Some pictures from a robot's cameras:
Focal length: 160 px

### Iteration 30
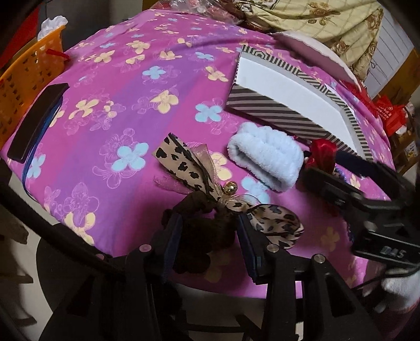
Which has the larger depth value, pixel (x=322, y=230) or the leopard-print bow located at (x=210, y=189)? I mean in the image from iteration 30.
pixel (x=322, y=230)
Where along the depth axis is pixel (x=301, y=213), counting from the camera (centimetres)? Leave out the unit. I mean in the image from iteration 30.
17.1

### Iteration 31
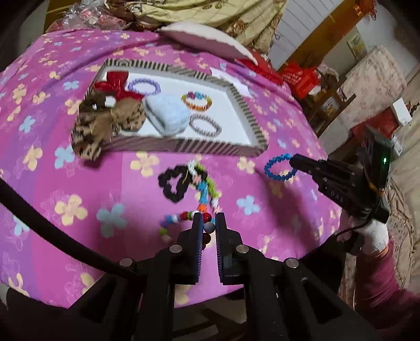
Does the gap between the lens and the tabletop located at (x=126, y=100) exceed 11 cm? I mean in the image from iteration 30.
Yes

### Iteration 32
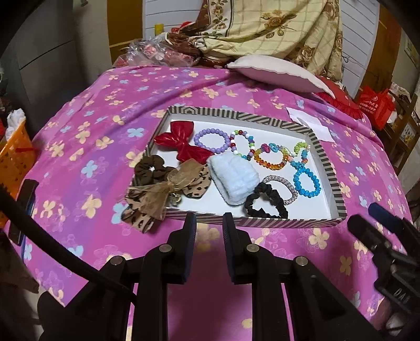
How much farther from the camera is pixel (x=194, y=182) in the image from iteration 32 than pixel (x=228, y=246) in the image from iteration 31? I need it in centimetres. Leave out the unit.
14.0
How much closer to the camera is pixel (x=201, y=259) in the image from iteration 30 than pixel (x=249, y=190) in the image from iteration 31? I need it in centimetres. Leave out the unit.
15.2
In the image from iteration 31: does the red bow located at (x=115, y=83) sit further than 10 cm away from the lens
Yes
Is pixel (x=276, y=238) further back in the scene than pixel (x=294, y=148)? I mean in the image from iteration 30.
No
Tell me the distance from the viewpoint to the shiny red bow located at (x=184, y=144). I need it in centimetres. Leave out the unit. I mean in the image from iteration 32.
26.8
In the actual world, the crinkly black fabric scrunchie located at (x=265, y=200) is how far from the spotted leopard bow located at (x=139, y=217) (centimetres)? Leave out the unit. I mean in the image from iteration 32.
18.0
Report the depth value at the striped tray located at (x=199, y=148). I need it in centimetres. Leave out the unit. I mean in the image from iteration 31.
24.5
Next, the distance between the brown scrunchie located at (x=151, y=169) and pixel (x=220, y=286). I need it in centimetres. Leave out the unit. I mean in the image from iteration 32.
18.1
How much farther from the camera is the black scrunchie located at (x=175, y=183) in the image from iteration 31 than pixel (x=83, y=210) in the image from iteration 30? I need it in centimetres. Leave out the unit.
9.4
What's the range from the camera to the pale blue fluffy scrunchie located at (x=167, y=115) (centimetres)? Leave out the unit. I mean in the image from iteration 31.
21.8
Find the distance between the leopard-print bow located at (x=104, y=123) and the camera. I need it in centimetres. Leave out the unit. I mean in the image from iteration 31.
15.0
